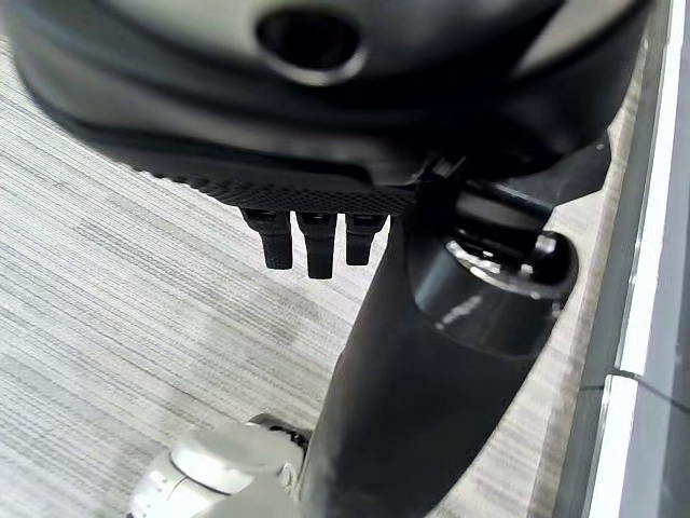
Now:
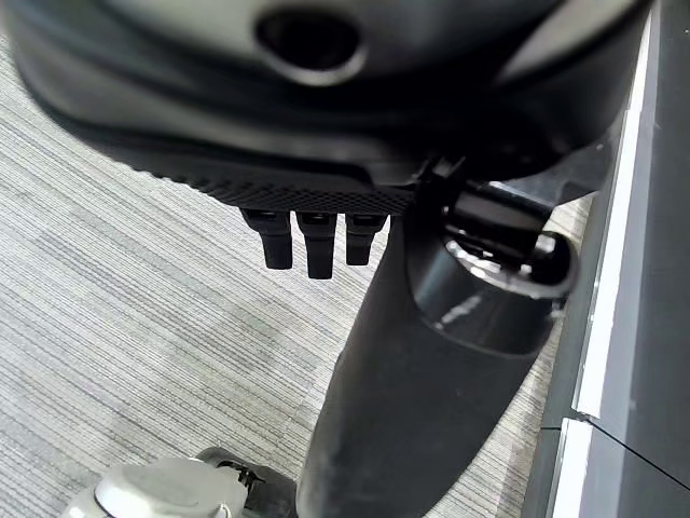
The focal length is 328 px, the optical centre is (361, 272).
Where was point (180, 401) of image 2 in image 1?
[228, 373]
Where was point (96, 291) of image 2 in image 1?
[139, 274]
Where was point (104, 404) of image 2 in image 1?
[158, 378]
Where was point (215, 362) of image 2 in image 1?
[257, 334]
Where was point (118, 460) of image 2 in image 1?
[176, 428]
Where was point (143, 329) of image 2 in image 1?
[188, 307]
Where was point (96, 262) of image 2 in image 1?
[136, 246]
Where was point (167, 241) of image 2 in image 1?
[200, 221]
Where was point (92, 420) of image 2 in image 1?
[149, 393]
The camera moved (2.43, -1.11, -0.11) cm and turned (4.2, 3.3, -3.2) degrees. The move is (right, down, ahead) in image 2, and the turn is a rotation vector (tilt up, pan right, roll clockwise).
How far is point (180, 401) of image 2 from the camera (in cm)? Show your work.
In image 1: (228, 373)
Lens distortion: small
Without the rotation = (228, 373) rotated by (-4.2, -3.3, 3.2) degrees = (195, 394)
Disparity in x = 195 - 180 = 15 px
Pixels from centre = 195 - 361 = -166 px
Depth = (focal length × move right - pixels from centre × move ahead) / disparity = (328 × 2.43 - (-166) × (-0.11)) / 15 = (797.04 - 18.26) / 15 = 778.78 / 15 = 51.9 cm
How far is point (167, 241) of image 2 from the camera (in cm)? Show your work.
In image 1: (200, 221)
Lens distortion: small
Without the rotation = (200, 221) rotated by (-4.2, -3.3, 3.2) degrees = (180, 235)
Disparity in x = 180 - 167 = 13 px
Pixels from centre = 180 - 361 = -181 px
Depth = (focal length × move right - pixels from centre × move ahead) / disparity = (328 × 2.43 - (-181) × (-0.11)) / 13 = (797.04 - 19.91) / 13 = 777.13 / 13 = 59.8 cm
